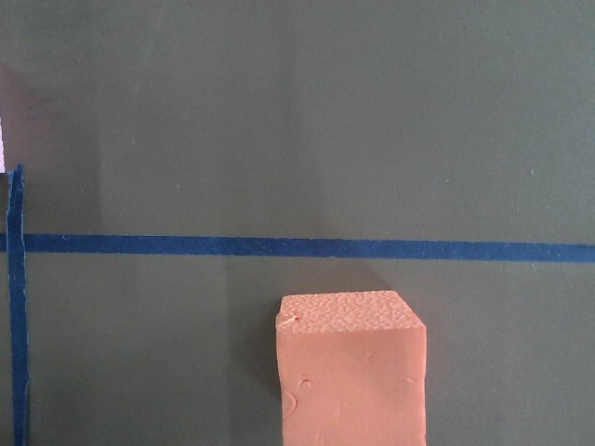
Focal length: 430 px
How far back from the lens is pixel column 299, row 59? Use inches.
It's 8.6 inches away.
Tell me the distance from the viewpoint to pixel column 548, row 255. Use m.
That's 0.223 meters.
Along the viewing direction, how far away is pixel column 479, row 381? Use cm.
Estimated at 22.9 centimeters.
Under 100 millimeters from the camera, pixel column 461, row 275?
nope
